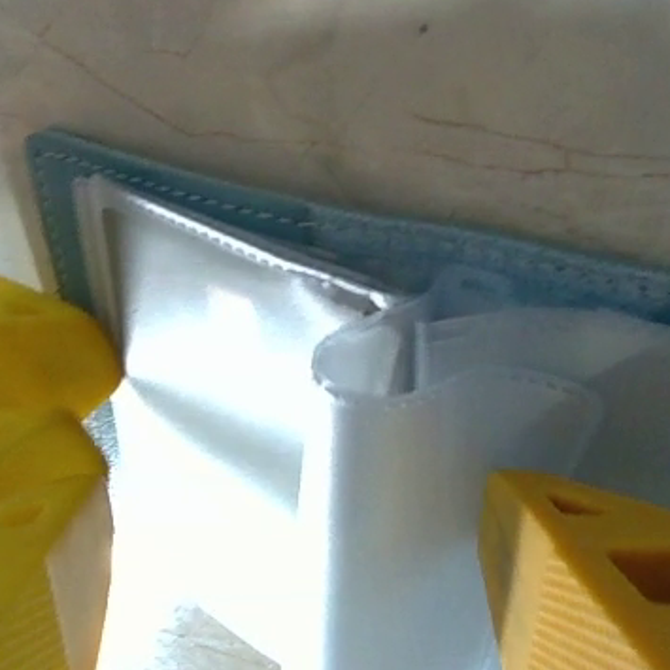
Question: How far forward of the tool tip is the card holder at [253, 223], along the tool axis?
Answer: 2.8 cm.

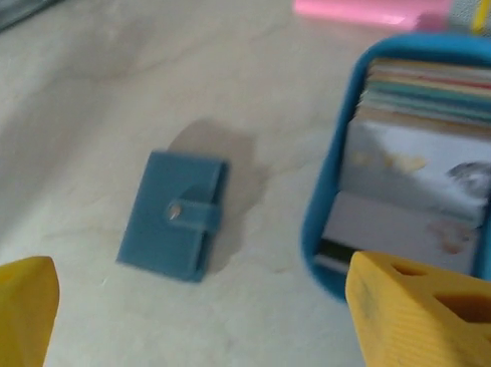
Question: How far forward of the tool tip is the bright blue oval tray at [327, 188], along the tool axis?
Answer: 16.4 cm.

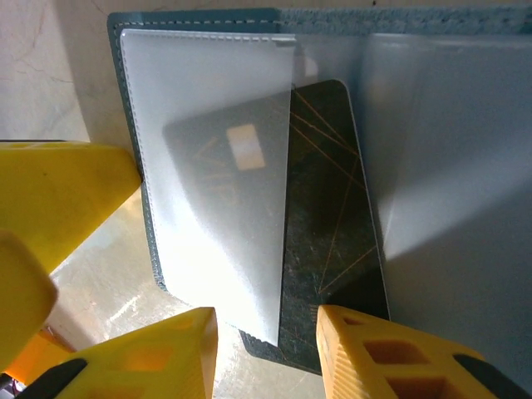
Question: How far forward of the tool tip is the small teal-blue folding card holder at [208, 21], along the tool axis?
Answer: 2.3 cm.

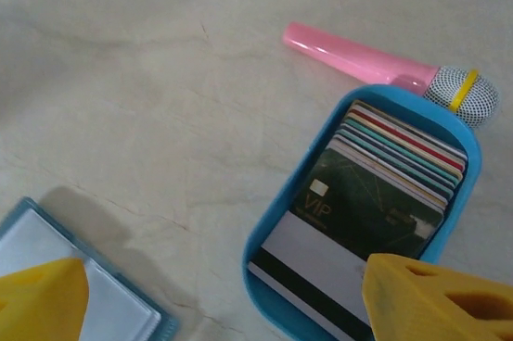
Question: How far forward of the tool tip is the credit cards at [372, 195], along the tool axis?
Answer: 13.7 cm.

